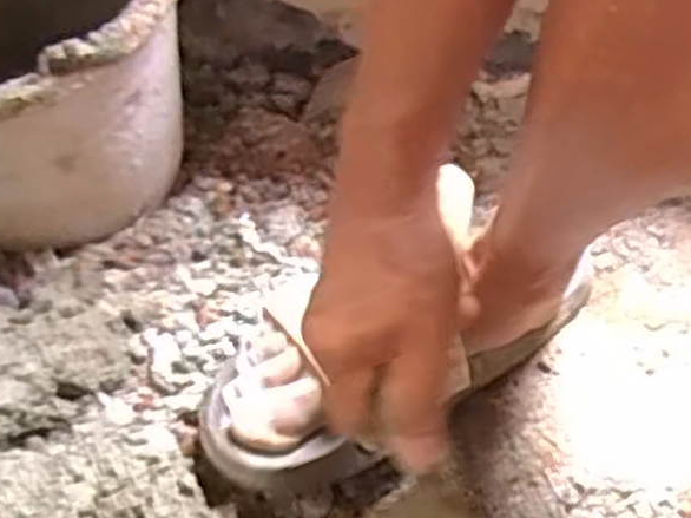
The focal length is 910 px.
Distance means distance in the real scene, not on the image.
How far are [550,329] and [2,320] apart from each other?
1.078 feet

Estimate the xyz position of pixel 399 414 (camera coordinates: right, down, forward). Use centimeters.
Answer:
(2.3, 6.3, 37.0)

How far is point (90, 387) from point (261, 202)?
0.630 ft

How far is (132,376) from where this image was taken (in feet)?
1.86

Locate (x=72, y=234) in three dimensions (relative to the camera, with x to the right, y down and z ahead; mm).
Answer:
(-184, -17, 649)

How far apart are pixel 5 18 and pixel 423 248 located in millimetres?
496

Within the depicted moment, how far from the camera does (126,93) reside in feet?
1.89

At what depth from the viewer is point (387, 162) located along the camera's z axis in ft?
1.20

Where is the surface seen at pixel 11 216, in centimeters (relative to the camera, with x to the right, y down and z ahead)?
(-21.1, -2.7, 61.0)

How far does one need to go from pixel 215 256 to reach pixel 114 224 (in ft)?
0.26

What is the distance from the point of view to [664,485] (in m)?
0.49

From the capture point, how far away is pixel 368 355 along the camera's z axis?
1.224 feet

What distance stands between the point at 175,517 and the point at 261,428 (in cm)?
6.0

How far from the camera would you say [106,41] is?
51.6 cm

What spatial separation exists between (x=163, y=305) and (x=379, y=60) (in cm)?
29.6

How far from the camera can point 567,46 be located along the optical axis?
1.106ft

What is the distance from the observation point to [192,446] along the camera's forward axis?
1.717 feet

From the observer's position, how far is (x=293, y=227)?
64.8cm
